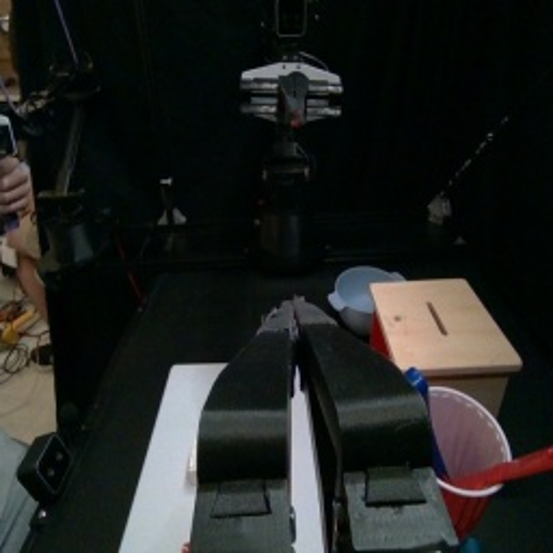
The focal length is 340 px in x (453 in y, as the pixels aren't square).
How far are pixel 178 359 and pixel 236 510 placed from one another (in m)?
0.58

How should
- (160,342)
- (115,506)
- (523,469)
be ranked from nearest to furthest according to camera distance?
(523,469)
(115,506)
(160,342)

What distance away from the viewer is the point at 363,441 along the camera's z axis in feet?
0.23

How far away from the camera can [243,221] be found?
3.454 feet

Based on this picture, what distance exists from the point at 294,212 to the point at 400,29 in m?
0.46

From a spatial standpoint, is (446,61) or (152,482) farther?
(446,61)

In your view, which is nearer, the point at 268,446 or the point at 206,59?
the point at 268,446

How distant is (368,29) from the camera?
0.89 m

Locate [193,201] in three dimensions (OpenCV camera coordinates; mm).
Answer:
(-264, -170, 1054)

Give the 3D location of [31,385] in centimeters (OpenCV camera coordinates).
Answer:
(-134.1, 45.1, 182.3)

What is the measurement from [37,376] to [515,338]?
2.19m

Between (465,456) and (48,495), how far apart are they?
1.650 feet

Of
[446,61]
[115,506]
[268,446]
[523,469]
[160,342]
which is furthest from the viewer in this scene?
[446,61]

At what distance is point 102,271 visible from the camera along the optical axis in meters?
0.88

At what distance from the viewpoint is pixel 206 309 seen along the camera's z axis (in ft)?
2.40

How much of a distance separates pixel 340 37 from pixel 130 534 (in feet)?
3.06

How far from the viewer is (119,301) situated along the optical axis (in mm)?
920

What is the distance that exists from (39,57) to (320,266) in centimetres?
83.9

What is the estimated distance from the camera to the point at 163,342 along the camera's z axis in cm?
65.4

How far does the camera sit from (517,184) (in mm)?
710

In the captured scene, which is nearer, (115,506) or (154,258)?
(115,506)

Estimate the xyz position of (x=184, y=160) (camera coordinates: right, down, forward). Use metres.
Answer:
(-0.279, -0.255, 1.011)

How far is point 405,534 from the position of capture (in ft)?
0.21
